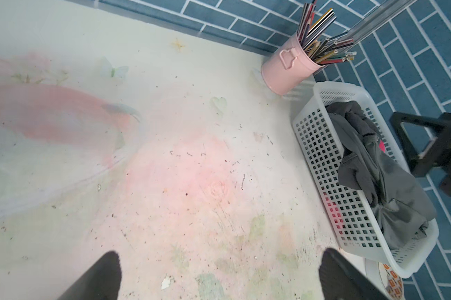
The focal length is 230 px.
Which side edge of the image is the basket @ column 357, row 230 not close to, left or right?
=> Left.
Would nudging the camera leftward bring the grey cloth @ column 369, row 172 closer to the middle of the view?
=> No.
